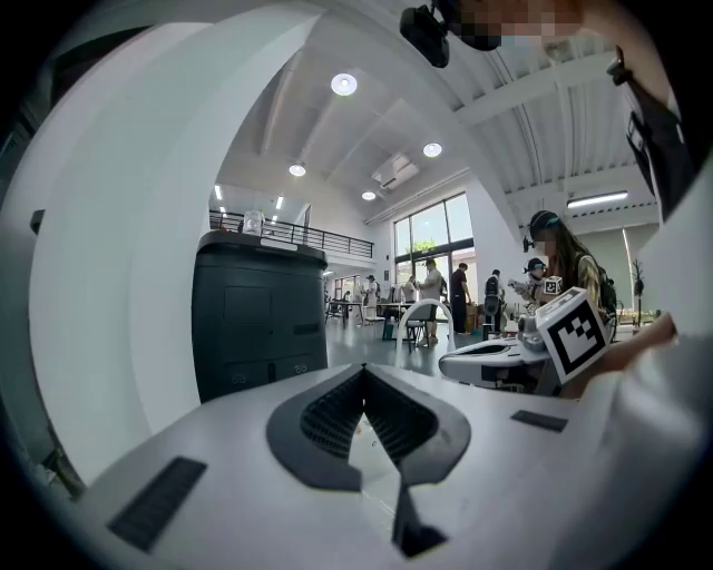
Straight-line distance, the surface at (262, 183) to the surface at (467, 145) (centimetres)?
565.1 cm.
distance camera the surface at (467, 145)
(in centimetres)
127.5 cm.
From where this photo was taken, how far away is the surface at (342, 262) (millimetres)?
6174 mm.
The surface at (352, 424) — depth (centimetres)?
8.7 cm.
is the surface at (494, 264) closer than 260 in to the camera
Yep.
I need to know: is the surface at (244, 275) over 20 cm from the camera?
Yep.
